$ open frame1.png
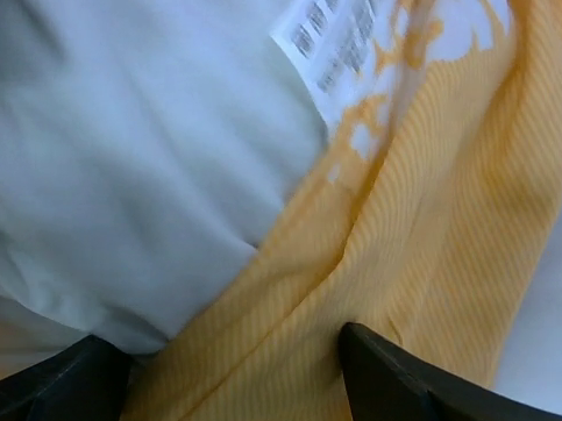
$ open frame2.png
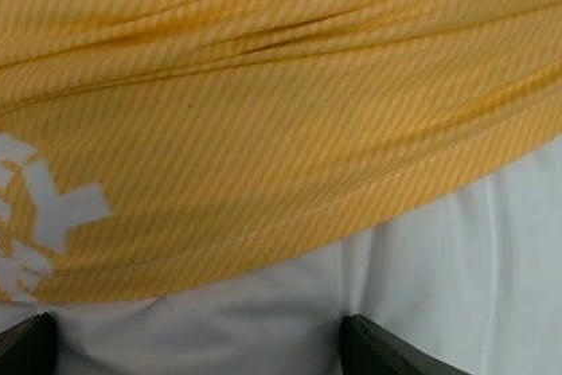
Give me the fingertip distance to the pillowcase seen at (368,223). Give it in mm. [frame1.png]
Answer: Around 54 mm, I'd say.
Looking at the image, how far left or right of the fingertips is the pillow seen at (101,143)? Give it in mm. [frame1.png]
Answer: Looks like 30 mm left.
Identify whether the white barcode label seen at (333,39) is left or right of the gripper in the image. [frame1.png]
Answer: Right for the white barcode label seen at (333,39).
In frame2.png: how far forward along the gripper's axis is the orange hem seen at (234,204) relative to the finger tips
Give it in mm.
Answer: Looks like 7 mm.
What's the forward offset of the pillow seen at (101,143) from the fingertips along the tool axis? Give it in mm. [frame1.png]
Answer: 12 mm more.
